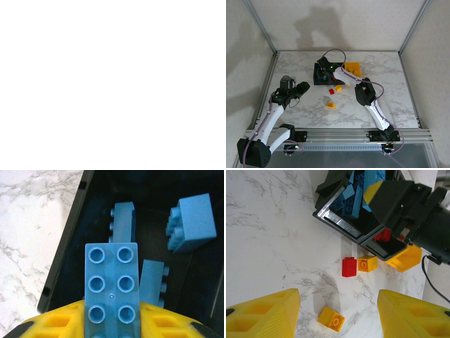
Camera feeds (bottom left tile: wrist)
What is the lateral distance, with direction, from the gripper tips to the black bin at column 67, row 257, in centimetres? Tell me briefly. Approximately 3.7 centimeters to the left.
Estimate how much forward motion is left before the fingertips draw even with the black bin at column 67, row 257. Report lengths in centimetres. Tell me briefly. I'd say 2.9 centimeters.
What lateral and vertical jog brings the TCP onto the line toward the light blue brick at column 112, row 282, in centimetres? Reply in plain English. 0.0 centimeters to the left and 2.5 centimeters up to line up with the light blue brick at column 112, row 282.
